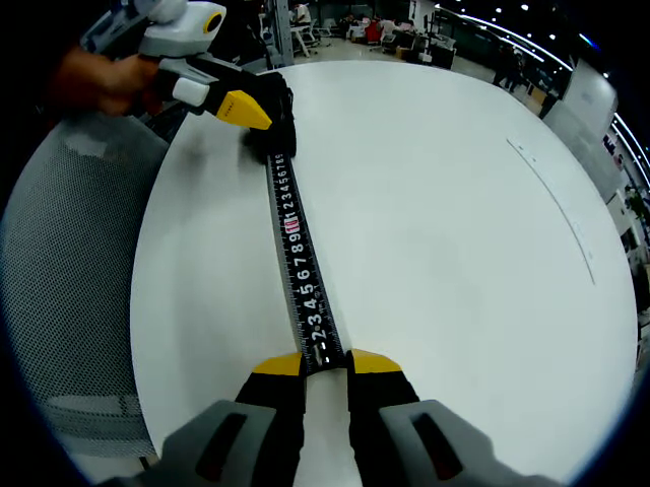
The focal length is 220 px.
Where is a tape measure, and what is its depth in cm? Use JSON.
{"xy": [315, 327], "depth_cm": 12.0}
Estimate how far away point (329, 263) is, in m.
0.16
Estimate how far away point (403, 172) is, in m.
0.20
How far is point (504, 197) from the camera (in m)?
0.19
